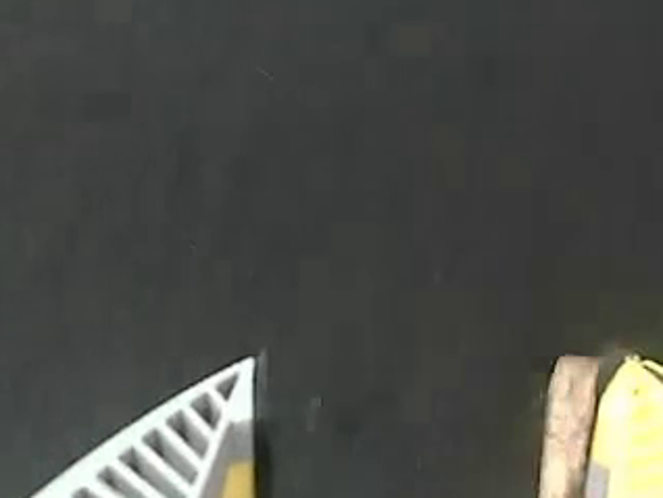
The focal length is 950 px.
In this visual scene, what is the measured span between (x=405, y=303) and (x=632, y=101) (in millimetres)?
94

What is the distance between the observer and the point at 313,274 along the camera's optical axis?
277 mm

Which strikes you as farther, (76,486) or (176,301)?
(176,301)

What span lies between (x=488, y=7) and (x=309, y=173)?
80 mm

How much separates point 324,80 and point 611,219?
97mm

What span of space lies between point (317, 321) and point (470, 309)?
44 mm

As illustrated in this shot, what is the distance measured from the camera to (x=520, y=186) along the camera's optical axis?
0.284m

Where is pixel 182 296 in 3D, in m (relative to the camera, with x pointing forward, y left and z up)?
(0.276, 0.044, -0.014)

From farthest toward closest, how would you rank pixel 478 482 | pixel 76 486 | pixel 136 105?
pixel 136 105 > pixel 478 482 > pixel 76 486

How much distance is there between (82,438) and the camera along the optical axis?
0.265 metres

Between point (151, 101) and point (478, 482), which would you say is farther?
point (151, 101)

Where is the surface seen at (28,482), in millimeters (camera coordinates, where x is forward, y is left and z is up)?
(263, 84, -65)

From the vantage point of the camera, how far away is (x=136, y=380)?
269 mm

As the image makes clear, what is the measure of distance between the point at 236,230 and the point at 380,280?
45 mm

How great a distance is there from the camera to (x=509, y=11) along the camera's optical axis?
11.86 inches

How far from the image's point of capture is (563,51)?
0.297 metres

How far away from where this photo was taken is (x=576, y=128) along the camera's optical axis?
0.949 feet

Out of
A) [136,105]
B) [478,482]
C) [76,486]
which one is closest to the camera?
[76,486]

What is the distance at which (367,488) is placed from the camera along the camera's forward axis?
10.19 inches

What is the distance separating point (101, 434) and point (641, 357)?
0.500 ft

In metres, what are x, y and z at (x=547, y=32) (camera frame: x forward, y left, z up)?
(0.299, -0.068, 0.068)

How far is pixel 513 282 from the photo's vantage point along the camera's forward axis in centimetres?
27.5

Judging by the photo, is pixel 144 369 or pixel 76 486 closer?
pixel 76 486
